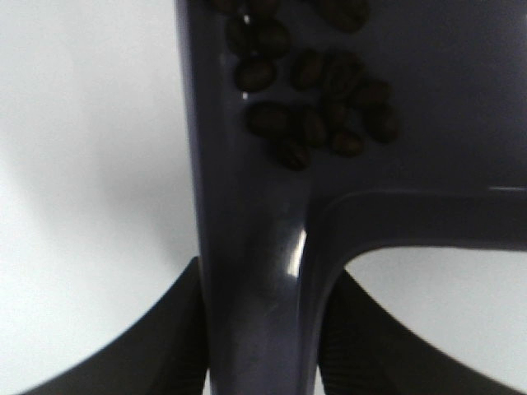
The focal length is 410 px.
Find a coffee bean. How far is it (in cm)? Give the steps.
Position in the image: (255, 74)
Endpoints: (235, 74), (277, 74)
Apparent span = 277 − 235 = 42 px
True span ≈ 1.1 cm
Depth = focal length × true span / apparent span = 410 × 1.1 / 42 = 10.7 cm
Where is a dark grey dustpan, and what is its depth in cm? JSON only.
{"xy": [281, 230], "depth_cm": 12.2}
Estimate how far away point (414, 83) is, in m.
0.106
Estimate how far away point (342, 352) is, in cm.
8.9
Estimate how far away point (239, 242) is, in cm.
12.4
